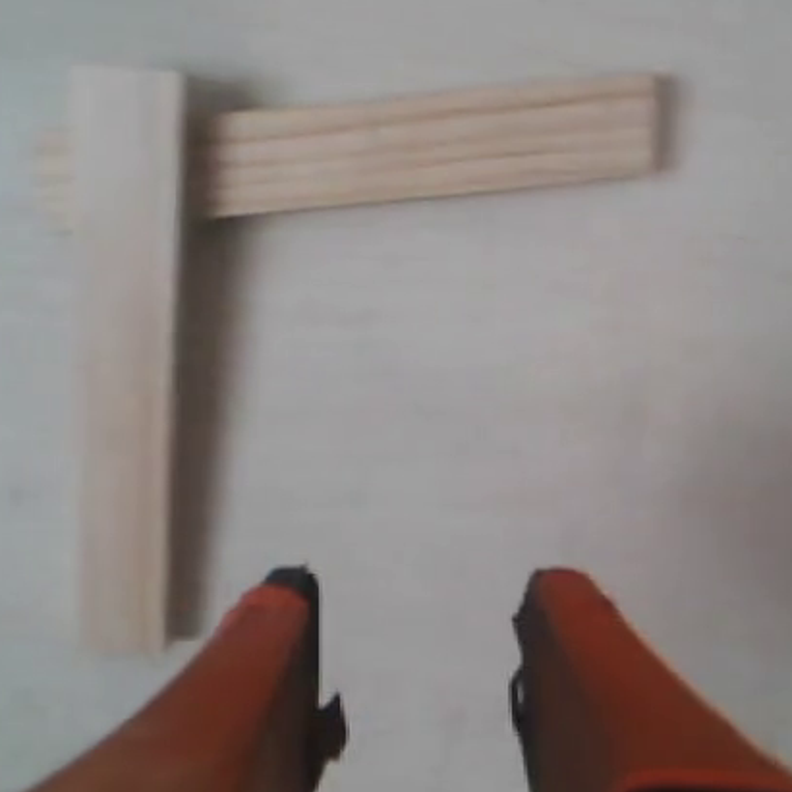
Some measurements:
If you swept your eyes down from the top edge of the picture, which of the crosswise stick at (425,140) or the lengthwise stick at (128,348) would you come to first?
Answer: the crosswise stick
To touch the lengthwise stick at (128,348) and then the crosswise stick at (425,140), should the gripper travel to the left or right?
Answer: right
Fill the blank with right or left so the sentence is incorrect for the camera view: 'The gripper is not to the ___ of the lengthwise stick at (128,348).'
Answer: right
